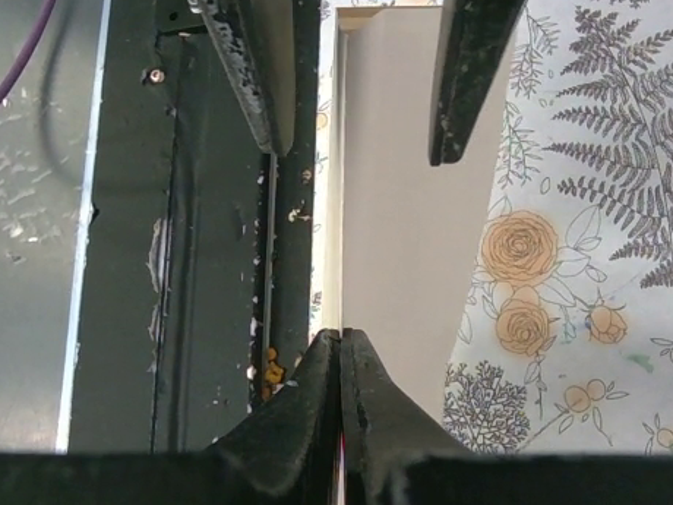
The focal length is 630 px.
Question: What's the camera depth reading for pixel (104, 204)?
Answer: 40.9cm

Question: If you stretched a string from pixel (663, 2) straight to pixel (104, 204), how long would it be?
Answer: 34.5cm

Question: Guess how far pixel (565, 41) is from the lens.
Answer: 34.2cm

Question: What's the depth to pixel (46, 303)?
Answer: 40.8cm

